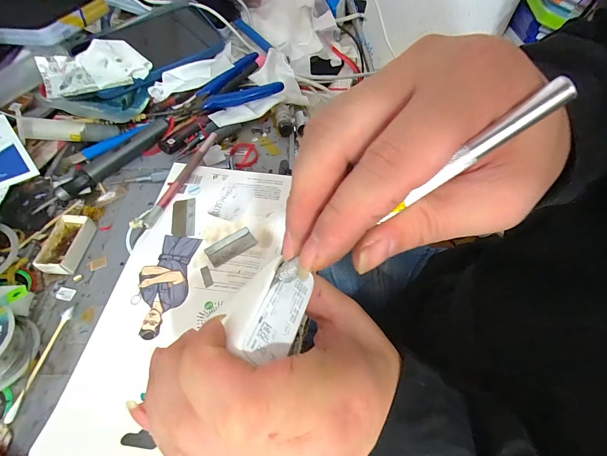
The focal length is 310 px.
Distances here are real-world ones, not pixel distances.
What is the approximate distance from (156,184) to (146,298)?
122mm

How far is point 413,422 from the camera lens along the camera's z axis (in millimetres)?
138

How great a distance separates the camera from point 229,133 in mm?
334

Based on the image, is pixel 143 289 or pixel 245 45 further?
pixel 245 45

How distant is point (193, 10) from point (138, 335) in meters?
0.39

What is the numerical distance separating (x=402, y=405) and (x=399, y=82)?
13.8 centimetres

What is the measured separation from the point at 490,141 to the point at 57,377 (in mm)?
281

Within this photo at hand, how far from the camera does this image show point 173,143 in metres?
0.32

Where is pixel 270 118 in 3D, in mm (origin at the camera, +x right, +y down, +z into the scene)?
(-38, -127, 354)

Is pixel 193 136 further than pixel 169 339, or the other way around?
pixel 193 136

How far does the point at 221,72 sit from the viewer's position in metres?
0.37

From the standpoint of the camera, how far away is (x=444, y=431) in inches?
5.50

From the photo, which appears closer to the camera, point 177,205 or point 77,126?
point 177,205

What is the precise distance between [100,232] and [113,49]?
22.0 cm

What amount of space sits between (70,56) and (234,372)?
41.5 centimetres

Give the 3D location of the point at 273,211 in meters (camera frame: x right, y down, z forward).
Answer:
(-0.026, -0.014, 0.270)

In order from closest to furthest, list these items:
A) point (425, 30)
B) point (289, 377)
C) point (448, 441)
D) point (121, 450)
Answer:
point (289, 377), point (448, 441), point (121, 450), point (425, 30)

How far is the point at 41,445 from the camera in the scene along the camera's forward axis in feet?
0.58

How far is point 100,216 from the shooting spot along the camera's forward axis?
0.922 feet

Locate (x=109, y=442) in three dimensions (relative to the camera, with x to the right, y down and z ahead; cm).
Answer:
(-11.3, 12.5, 17.9)

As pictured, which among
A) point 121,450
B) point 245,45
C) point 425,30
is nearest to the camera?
point 121,450

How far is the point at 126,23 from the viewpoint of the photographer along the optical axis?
389 mm

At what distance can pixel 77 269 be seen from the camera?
0.25 meters
